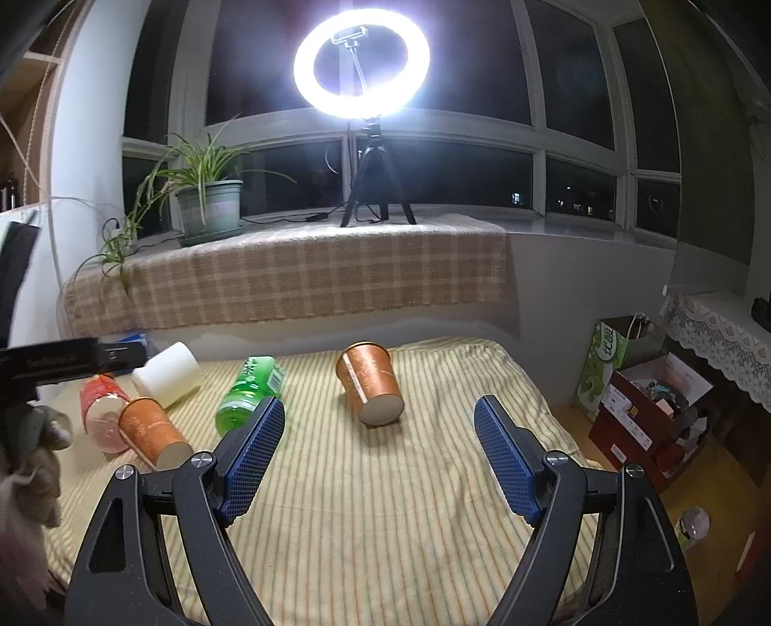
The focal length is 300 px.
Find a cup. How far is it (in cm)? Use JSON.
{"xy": [365, 372], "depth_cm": 32.0}
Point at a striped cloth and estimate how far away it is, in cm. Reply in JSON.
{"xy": [389, 525], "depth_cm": 20.1}
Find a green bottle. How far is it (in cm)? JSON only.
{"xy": [260, 377], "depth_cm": 31.6}
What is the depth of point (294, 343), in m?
0.479
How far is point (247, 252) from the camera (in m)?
0.413
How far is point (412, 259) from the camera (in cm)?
45.0
